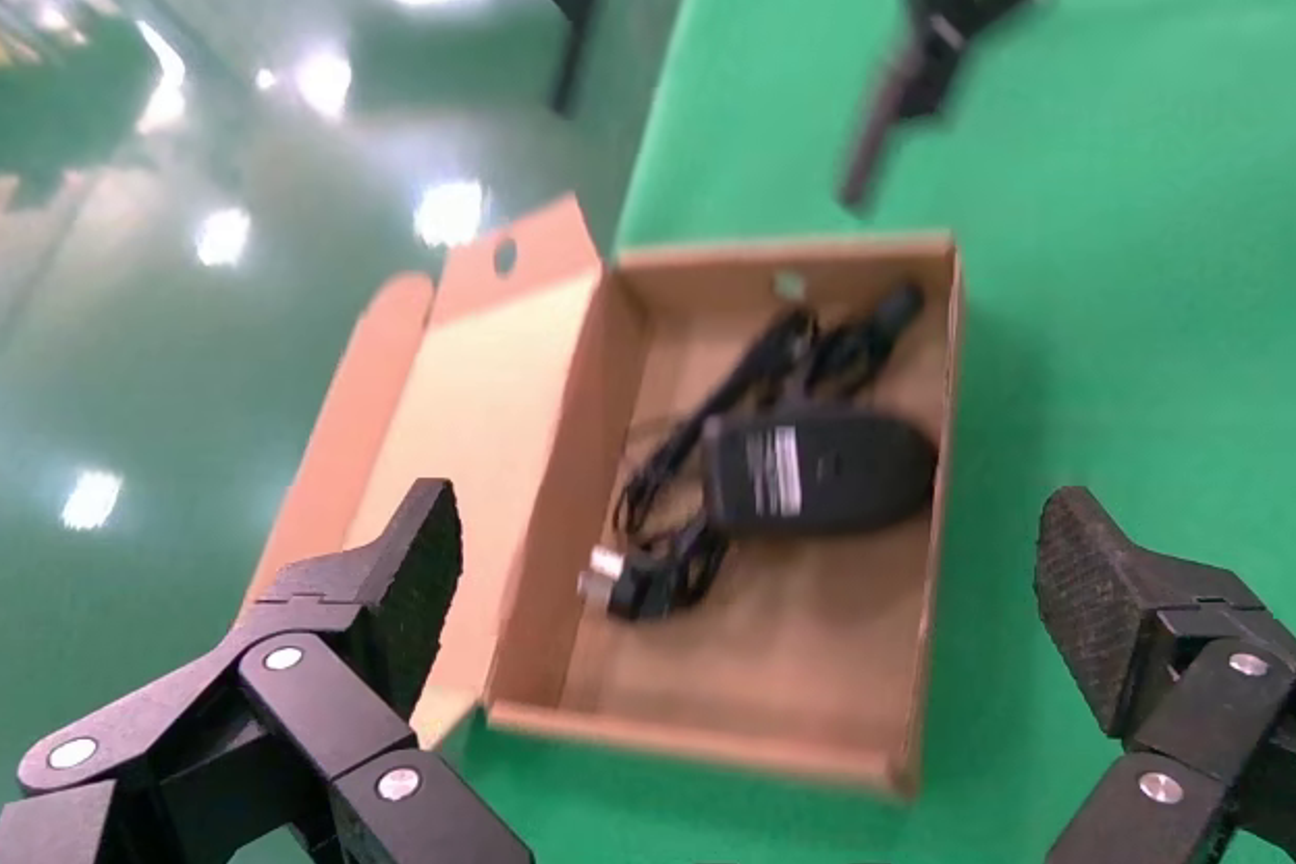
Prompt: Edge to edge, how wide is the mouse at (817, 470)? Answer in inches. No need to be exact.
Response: Around 2 in, I'd say.

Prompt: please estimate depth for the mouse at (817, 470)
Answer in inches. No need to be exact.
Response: Approximately 15 in.

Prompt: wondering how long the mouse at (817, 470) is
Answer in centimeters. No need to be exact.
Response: It measures roughly 10 cm.

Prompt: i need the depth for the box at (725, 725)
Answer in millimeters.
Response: Maybe 386 mm.

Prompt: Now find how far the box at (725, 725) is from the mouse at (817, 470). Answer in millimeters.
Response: Estimated: 116 mm.

